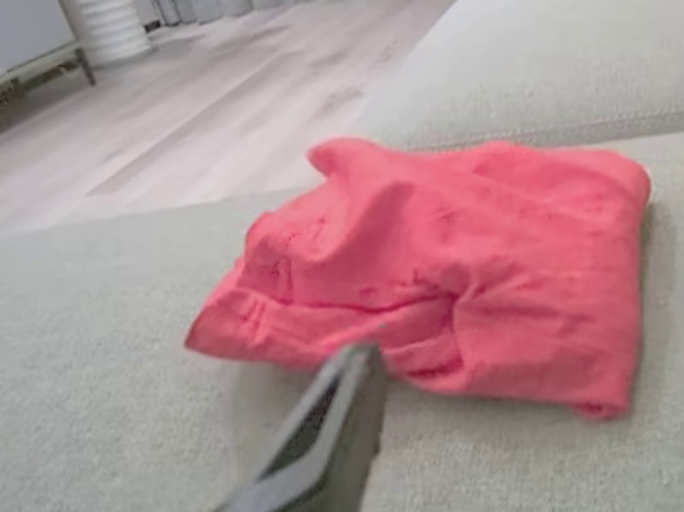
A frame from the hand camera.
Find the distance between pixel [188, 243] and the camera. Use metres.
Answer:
0.465m
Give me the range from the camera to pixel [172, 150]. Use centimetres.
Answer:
220.1cm
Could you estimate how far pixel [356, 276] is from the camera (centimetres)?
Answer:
27.2cm
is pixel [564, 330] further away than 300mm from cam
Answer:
no
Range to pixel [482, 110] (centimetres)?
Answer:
67.1cm
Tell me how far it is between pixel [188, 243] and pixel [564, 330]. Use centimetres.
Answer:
27.5cm
